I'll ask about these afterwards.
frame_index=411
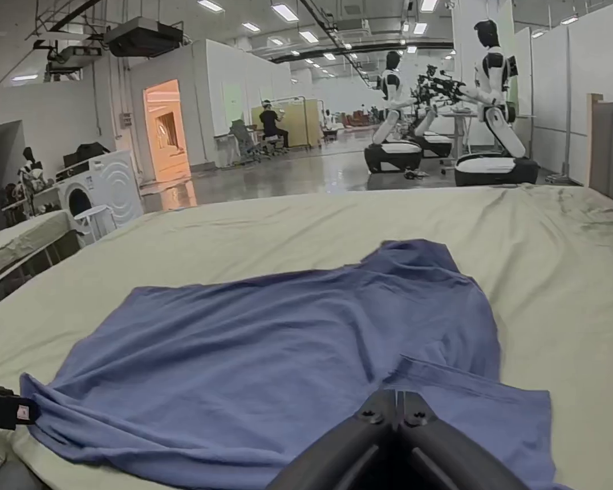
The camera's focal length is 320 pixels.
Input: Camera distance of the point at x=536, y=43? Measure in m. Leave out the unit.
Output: 2.799
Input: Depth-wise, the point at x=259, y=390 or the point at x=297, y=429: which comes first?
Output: point at x=297, y=429
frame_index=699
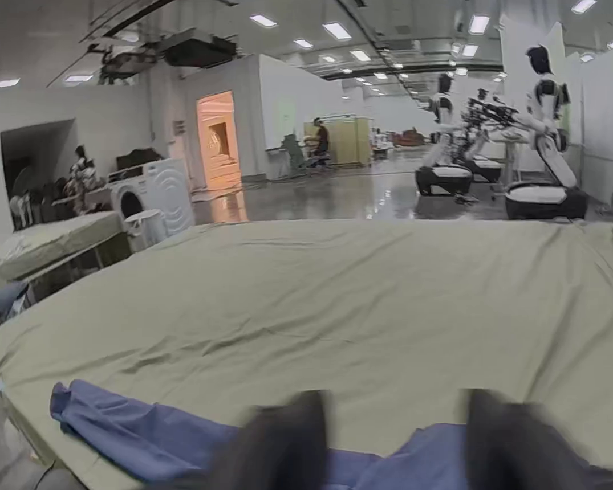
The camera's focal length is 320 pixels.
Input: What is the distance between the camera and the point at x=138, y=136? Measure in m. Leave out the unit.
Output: 7.039
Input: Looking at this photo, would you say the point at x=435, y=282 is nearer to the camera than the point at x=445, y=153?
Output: Yes
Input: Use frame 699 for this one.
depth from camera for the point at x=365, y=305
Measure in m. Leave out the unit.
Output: 0.582
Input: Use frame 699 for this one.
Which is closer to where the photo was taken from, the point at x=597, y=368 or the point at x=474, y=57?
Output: point at x=597, y=368
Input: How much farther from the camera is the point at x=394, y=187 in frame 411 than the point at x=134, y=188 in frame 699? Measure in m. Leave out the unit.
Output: 0.631
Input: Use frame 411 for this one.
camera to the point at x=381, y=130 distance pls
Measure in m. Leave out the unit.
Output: 3.837
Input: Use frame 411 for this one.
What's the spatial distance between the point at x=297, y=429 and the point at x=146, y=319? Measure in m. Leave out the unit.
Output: 0.363
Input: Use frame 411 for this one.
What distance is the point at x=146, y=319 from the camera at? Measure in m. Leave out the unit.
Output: 0.520
